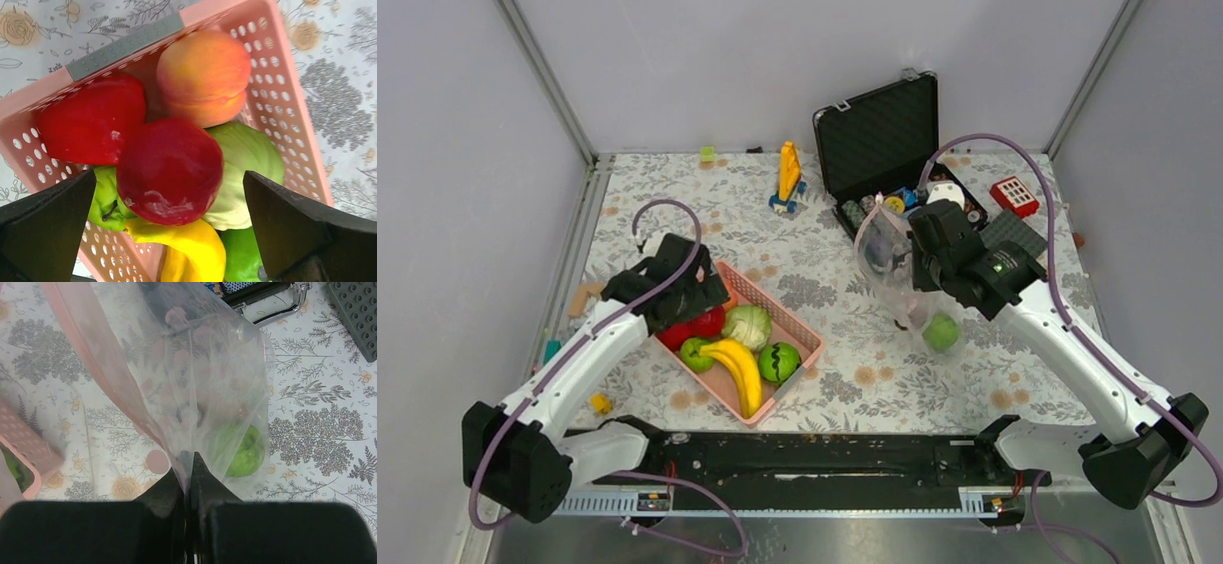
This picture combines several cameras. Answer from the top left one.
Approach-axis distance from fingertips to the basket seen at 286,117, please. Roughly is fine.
The fingertips would draw even with the basket seen at 286,117 after a forward move of 0.07 meters.
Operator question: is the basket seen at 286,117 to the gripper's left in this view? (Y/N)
N
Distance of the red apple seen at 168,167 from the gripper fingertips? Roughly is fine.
Measured from the fingertips, the red apple seen at 168,167 is 0.01 meters away.
